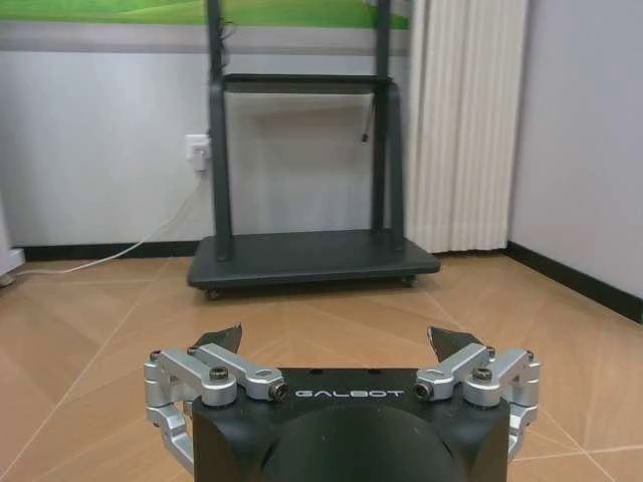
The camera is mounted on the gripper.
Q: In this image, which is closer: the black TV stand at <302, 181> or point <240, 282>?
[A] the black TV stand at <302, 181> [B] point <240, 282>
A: B
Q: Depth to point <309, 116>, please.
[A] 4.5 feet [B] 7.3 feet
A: A
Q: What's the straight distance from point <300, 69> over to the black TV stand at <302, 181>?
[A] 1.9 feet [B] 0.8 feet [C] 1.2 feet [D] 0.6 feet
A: C
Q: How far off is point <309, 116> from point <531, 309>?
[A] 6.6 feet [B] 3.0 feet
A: B
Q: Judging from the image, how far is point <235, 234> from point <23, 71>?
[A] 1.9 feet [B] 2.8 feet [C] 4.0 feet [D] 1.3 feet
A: B
